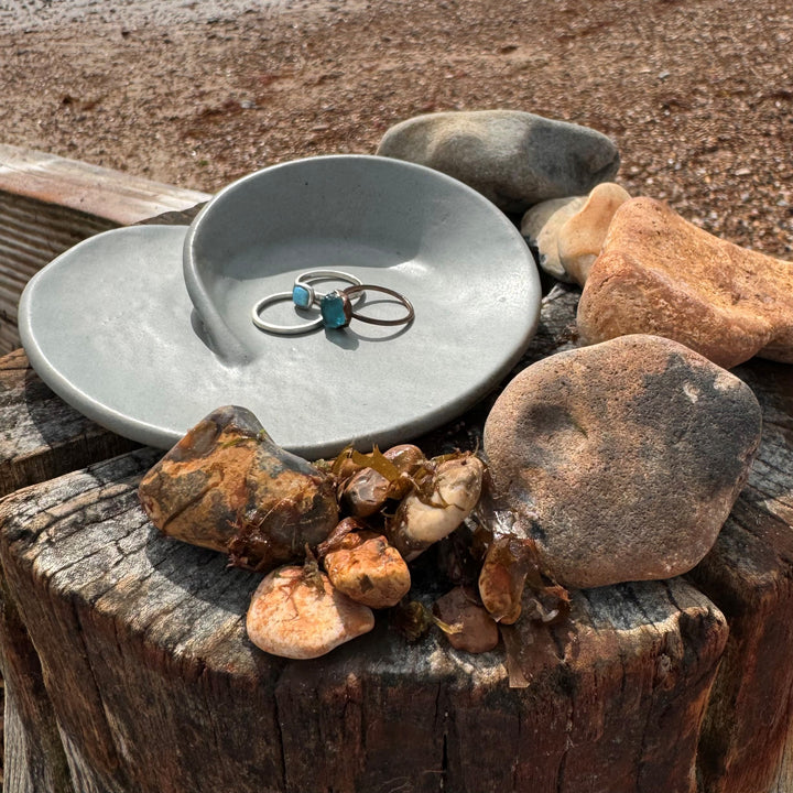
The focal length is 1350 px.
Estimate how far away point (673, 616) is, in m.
0.262
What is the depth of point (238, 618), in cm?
26.3
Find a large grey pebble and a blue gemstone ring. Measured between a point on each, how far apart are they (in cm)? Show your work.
Large grey pebble: at (621, 456), depth ≈ 26.8 cm
Blue gemstone ring: at (345, 312), depth ≈ 33.3 cm
Difference in the image plane ≈ 6.6 cm
Depth difference = 33.3 - 26.8 = 6.5 cm
Distance = √(difference in the image plane² + depth difference²) = √(6.6² + 6.5²) = 9.3 cm
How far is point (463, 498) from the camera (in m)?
0.258
